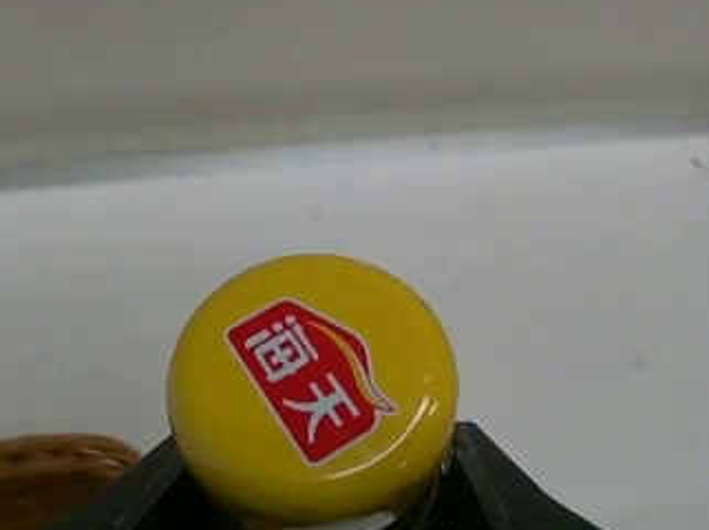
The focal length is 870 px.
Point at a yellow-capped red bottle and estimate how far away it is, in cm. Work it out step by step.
Position in the image: (312, 380)
Edge pixels: (199, 481), (436, 481)
Size in the image = 436 - 199 = 237 px
Actual size: about 2.9 cm
Depth = focal length * actual size / size in the image = 870 * 2.9 / 237 = 10.6 cm
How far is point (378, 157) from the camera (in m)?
0.48
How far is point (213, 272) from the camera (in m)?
0.43
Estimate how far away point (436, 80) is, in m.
0.47
